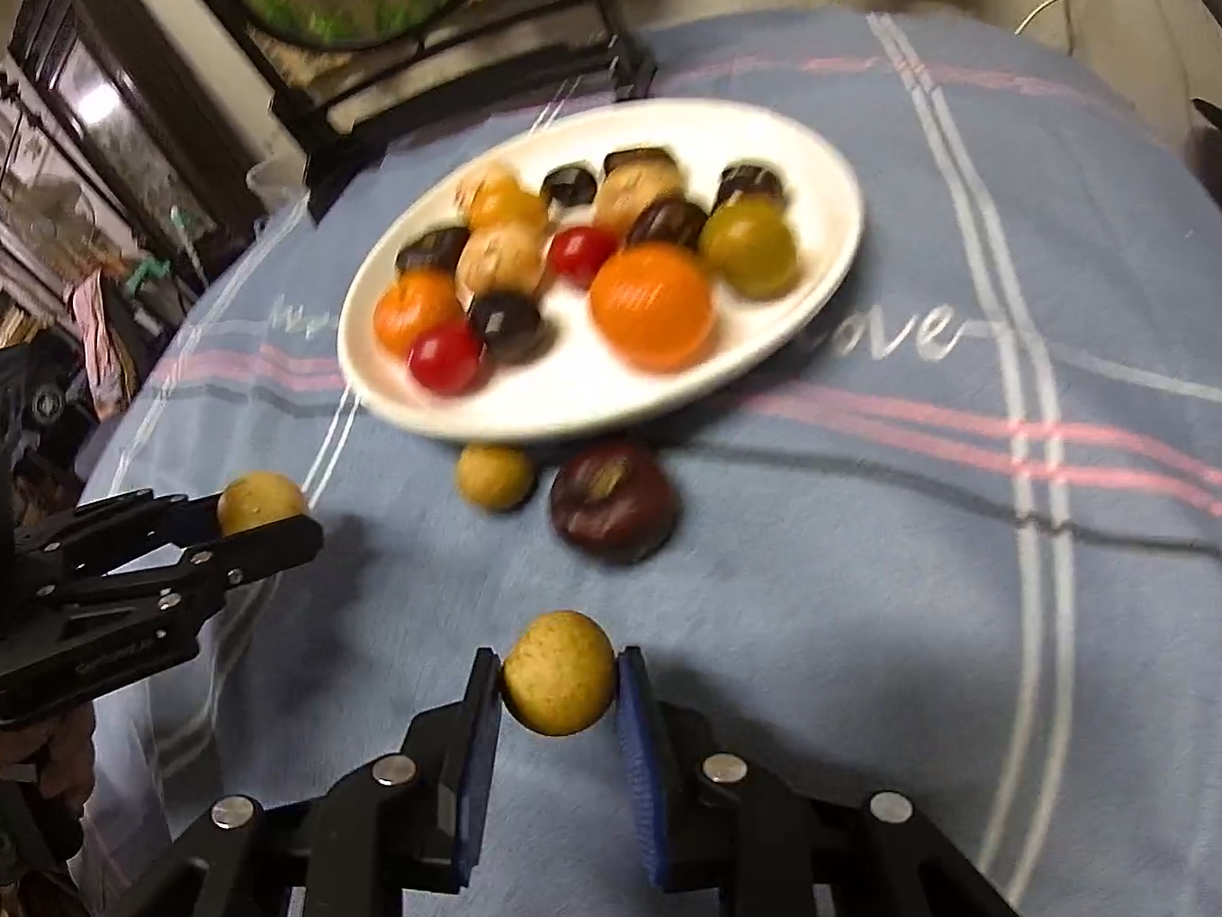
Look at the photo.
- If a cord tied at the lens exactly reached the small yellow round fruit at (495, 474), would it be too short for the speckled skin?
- no
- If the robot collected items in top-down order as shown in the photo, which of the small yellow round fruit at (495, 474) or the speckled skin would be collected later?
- the speckled skin
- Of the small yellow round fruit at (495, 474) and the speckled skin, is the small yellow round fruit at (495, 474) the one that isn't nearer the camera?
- yes
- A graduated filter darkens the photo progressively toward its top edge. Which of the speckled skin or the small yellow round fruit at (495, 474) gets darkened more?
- the small yellow round fruit
